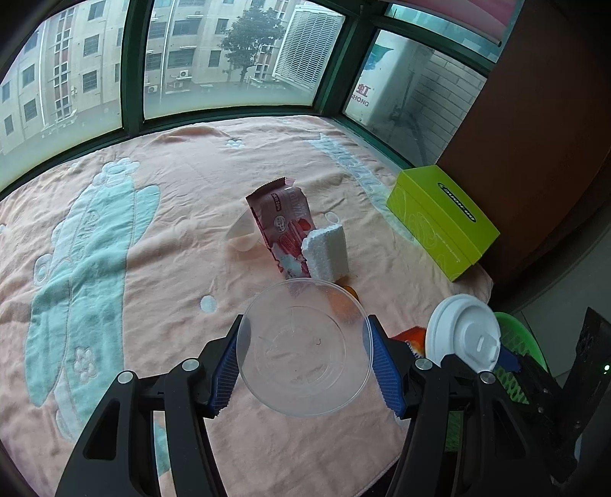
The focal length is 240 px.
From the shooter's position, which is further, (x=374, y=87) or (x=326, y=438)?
(x=374, y=87)

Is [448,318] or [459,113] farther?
[459,113]

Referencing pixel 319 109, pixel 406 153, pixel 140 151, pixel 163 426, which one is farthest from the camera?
pixel 406 153

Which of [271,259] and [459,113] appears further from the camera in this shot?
[459,113]

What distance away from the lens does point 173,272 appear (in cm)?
24.8

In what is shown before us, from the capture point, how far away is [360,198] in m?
0.439

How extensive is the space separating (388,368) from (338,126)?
0.783 meters

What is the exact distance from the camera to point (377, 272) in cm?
33.5

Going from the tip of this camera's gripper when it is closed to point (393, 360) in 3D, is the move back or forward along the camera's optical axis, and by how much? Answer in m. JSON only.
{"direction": "back", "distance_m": 0.055}

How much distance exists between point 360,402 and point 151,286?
266 mm

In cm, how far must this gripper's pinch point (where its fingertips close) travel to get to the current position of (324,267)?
14.4

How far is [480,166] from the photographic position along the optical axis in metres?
0.365

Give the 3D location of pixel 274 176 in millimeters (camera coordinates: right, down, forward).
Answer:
(-55, -152, 407)

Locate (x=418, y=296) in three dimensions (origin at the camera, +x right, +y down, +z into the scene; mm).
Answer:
(174, 55, 328)

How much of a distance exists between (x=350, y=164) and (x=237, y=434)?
55.3 centimetres

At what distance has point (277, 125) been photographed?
55.8 cm

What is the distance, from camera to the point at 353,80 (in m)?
0.633

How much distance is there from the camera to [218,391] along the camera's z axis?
67 millimetres

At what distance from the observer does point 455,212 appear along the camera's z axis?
0.346m

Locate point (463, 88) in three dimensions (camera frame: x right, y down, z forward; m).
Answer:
(0.768, -0.834, 0.710)

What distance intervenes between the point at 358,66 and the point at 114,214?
0.821 meters

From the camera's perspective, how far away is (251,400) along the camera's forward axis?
0.630 ft

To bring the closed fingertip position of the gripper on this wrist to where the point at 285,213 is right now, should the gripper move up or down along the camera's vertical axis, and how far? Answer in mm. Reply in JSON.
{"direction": "up", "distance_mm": 89}

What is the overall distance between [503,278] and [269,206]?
0.533 meters

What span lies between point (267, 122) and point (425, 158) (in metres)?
0.896

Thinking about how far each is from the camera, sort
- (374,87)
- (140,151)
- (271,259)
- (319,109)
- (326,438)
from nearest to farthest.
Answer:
(326,438)
(271,259)
(140,151)
(319,109)
(374,87)

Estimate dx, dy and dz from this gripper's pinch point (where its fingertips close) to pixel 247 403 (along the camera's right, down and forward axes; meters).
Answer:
(-0.054, 0.102, 0.059)
